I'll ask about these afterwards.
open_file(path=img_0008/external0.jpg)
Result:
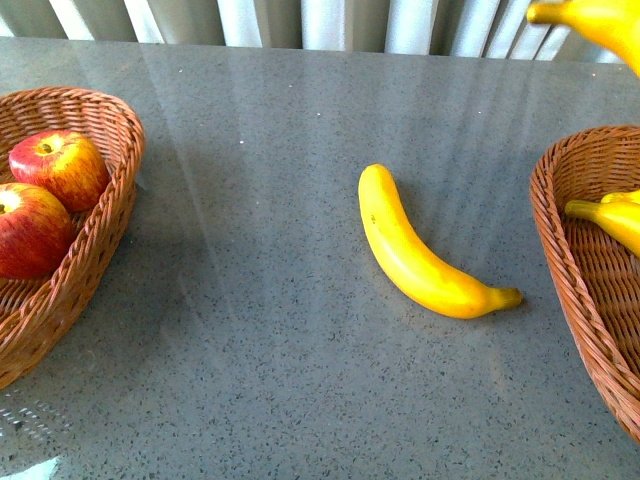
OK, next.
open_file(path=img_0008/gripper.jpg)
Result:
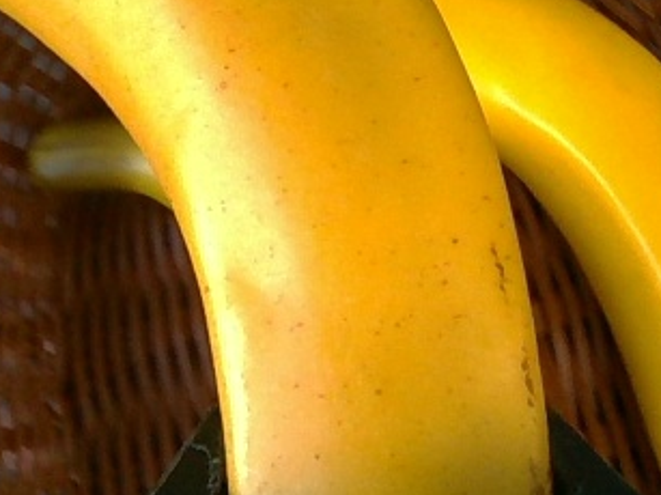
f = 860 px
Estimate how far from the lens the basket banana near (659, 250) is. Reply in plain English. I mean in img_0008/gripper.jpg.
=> Somewhere near 18cm.
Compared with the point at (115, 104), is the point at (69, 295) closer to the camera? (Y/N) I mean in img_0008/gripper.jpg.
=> N
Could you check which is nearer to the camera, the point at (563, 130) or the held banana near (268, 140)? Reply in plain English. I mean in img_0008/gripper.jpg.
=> The closer one is the held banana near (268, 140).
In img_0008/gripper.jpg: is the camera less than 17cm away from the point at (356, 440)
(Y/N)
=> Y
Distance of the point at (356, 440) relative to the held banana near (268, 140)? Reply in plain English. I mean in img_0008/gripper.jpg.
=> About 3cm.
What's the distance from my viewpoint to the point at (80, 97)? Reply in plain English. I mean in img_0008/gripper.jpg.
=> Looks like 21cm.
